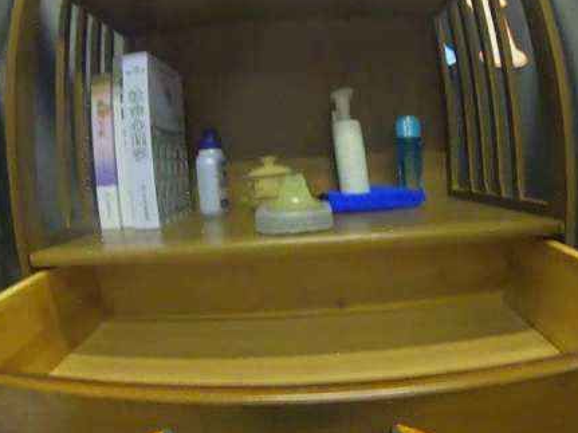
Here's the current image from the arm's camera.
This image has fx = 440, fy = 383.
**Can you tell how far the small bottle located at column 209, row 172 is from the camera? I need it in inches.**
The small bottle located at column 209, row 172 sits about 22.8 in away.

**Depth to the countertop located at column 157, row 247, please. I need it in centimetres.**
About 39.3 cm from the camera.

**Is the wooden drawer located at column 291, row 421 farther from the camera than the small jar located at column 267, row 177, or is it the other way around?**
It's the small jar.

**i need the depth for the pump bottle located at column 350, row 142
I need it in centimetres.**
Its depth is about 62.1 cm.

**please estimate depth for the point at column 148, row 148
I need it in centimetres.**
Around 50.2 cm.

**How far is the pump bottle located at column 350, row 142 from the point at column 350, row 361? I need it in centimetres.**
Roughly 37.0 cm in a straight line.

